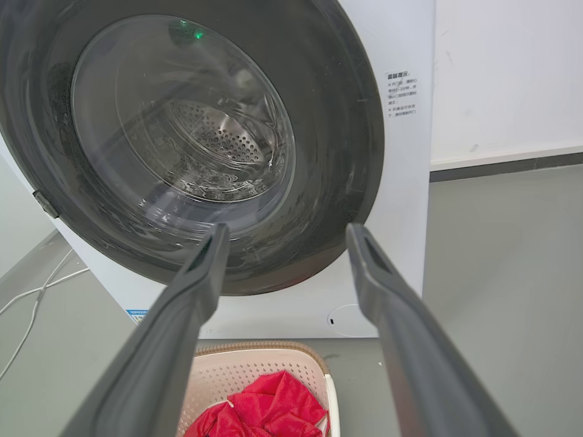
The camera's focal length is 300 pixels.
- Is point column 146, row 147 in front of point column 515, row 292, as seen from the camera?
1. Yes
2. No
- 1.
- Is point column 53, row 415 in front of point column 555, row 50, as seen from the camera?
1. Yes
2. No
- 1.
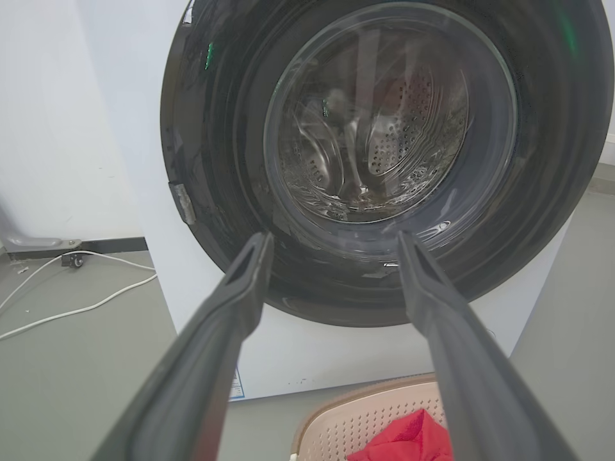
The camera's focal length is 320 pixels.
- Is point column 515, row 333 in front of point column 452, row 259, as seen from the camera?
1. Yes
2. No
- 2.
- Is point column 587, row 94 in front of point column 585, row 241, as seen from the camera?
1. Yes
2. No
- 1.
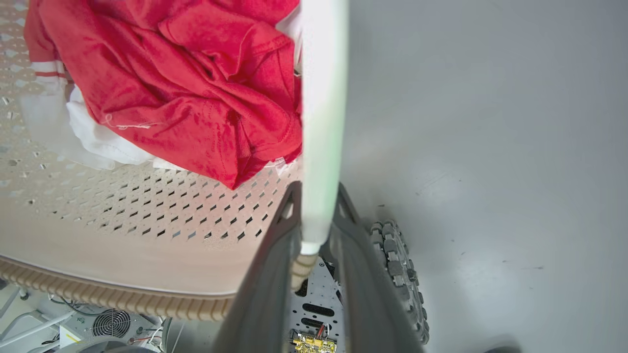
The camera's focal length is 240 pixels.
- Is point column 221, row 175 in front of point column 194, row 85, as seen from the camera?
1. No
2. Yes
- 1.
